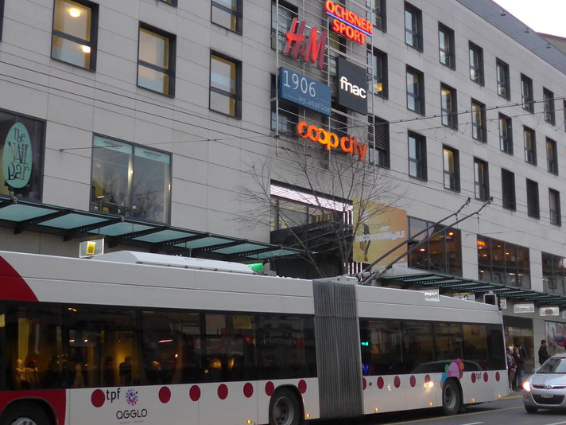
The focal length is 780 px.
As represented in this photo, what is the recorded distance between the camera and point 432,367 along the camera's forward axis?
65.7 feet

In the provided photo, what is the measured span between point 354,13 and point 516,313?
17183 millimetres

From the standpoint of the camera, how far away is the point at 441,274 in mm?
33491

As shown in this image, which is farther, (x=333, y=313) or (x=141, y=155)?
(x=141, y=155)

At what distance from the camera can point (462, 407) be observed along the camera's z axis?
21830mm

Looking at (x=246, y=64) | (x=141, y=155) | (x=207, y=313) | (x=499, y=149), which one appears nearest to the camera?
(x=207, y=313)

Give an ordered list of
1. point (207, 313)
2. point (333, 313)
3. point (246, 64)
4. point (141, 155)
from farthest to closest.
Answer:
point (246, 64), point (141, 155), point (333, 313), point (207, 313)

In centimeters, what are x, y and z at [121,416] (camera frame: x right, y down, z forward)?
(-265, 334, 1255)

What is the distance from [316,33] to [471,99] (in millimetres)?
13885

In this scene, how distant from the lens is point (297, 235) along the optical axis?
26.3m

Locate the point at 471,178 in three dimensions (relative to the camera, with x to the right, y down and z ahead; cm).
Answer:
(934, -168, 3980)

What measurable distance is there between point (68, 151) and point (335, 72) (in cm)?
1323

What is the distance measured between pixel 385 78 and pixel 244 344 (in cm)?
2188

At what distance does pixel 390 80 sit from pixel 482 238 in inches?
411

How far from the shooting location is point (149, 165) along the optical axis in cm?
2340

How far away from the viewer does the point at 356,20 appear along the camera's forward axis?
3233cm

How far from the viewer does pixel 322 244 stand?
26.7m

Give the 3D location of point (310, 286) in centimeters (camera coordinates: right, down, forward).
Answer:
(58, 159, 1689)

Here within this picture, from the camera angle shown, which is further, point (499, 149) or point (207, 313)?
point (499, 149)

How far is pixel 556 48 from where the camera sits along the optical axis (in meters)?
51.8

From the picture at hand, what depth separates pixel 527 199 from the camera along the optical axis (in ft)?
148

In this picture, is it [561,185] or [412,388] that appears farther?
[561,185]

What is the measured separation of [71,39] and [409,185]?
57.9ft
